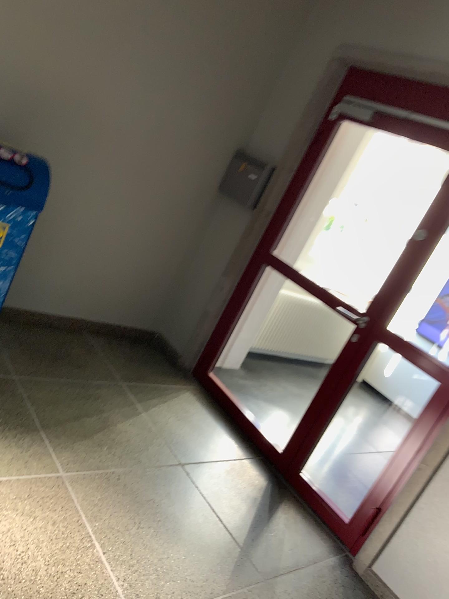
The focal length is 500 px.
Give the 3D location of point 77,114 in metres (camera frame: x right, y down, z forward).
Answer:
(-0.86, -1.05, 2.88)

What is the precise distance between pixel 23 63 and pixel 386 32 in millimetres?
2093

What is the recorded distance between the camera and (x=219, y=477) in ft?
8.87

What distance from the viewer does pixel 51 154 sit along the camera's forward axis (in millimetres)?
2906

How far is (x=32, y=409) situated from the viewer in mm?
2465

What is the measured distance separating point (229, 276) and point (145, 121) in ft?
3.84

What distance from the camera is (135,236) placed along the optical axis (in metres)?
3.51

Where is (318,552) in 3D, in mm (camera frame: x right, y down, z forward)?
(462, 1271, 2502)

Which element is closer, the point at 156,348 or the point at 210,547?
the point at 210,547

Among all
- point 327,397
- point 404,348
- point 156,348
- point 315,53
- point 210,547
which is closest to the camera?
point 210,547

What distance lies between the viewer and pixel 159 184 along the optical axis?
3.42 meters

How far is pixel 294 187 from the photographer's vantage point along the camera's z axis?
11.0 ft

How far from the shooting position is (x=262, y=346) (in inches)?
183

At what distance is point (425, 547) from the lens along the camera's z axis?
232 cm

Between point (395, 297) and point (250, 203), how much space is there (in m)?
1.28

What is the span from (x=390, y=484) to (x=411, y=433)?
0.28 meters

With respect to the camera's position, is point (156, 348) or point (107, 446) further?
point (156, 348)

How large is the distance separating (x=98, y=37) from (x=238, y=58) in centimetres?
97

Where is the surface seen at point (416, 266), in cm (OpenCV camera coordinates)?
(102, -17, 267)

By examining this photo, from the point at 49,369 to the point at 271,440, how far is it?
1.80m

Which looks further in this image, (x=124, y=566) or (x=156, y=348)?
(x=156, y=348)

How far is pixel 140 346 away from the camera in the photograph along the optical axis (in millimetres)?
3781

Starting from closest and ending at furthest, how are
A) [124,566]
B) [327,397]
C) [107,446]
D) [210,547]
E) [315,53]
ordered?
[124,566] → [210,547] → [107,446] → [327,397] → [315,53]
